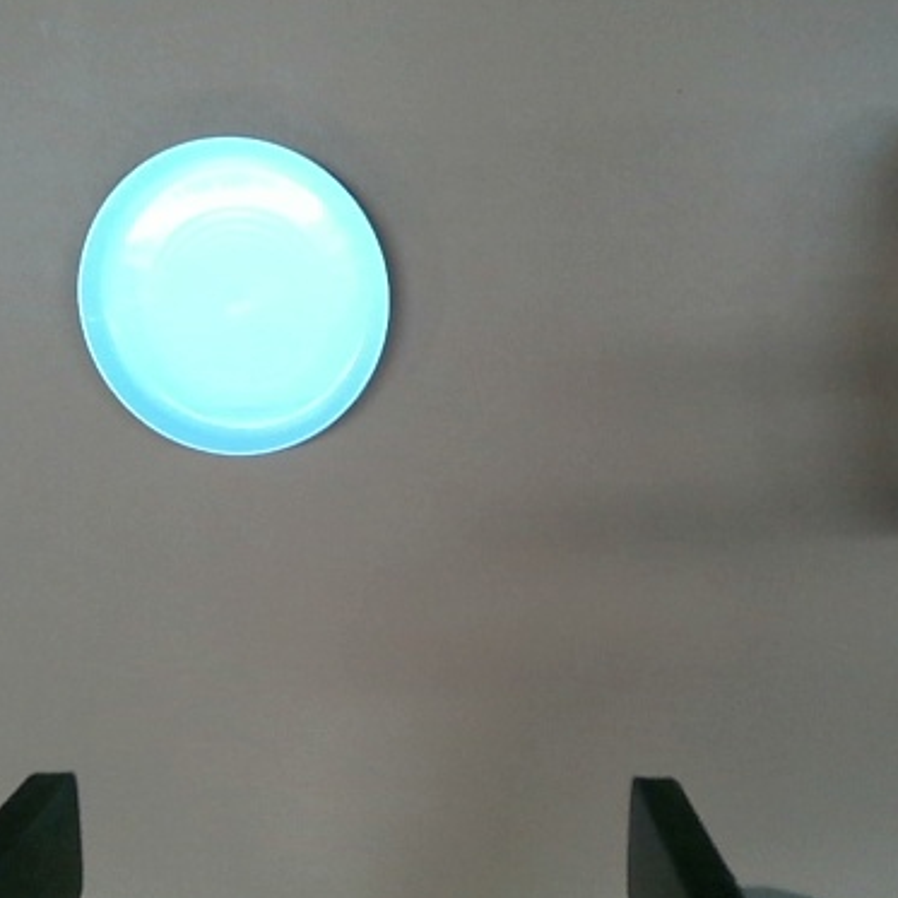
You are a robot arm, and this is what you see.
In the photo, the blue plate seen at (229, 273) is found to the left of the gripper.
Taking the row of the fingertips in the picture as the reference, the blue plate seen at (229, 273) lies above it.
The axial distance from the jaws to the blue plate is 16.1 in.
